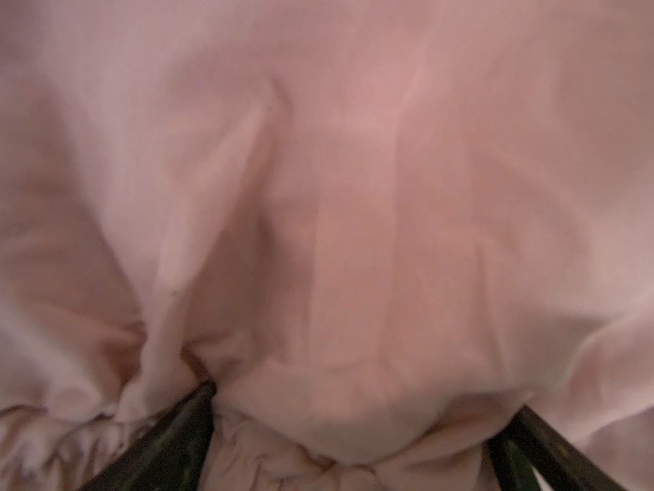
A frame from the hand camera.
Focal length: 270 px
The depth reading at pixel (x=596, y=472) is 6 centimetres.
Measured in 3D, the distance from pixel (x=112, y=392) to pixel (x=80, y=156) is 7 centimetres.
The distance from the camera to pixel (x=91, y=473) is 9 centimetres.
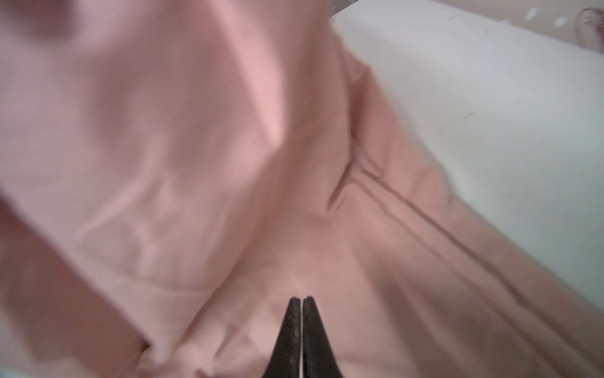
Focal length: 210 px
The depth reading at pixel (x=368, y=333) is 15 centimetres.
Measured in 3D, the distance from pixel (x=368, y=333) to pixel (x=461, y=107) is 23 centimetres.
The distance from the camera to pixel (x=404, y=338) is 15 centimetres.
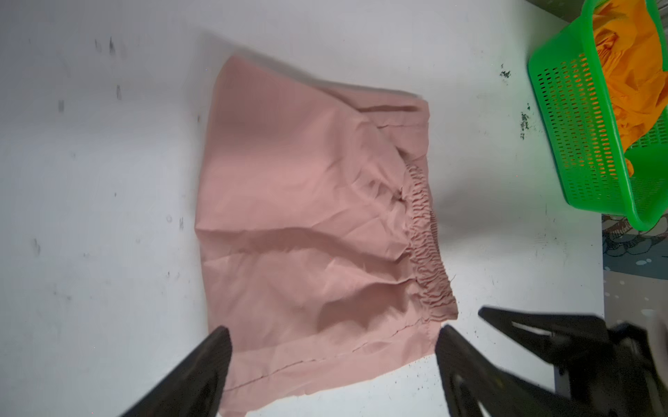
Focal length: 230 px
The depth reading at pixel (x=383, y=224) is 24 centimetres.
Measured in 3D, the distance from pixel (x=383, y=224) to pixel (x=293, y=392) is 18 centimetres.
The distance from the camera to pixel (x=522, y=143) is 42 centimetres.
